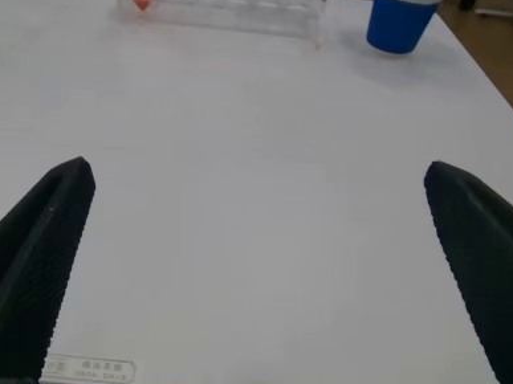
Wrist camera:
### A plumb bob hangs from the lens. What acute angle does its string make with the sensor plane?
approx. 44°

